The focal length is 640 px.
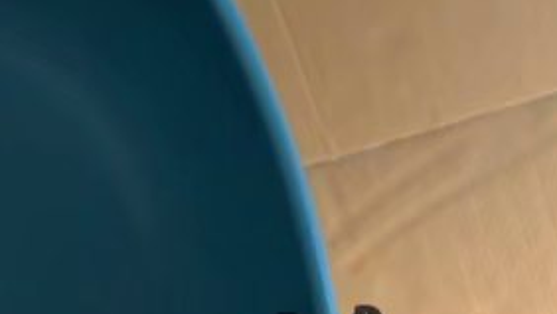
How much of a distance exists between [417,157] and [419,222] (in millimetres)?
61

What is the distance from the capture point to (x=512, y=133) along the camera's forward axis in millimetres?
528

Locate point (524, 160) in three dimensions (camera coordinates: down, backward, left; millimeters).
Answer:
(3, -532, -210)

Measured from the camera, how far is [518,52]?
50.8 centimetres

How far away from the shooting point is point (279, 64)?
0.557 meters

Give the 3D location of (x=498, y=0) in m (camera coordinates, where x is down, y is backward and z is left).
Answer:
(-0.126, -0.501, -0.178)

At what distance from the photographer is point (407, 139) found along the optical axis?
21.65 inches

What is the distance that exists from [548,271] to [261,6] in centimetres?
34.1

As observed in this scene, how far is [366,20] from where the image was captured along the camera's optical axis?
0.530 m

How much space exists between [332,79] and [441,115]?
98 mm

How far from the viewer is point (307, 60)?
0.551 m

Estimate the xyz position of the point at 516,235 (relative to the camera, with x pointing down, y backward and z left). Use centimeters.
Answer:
(6.9, -55.2, -20.9)

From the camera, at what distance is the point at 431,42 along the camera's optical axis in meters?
0.523

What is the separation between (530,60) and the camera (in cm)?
50.8

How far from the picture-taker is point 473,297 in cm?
57.7
